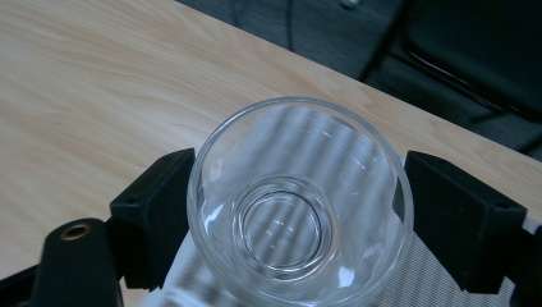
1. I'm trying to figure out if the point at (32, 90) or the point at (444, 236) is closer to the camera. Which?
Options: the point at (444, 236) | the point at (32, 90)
the point at (444, 236)
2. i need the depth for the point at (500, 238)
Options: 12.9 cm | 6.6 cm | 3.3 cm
6.6 cm
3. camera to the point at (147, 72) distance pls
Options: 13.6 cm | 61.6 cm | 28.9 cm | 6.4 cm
28.9 cm
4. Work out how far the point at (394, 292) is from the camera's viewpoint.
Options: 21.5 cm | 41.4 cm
21.5 cm
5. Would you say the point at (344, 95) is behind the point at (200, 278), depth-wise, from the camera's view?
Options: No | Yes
Yes
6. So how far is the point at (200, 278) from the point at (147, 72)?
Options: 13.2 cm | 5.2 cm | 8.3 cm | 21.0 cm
21.0 cm
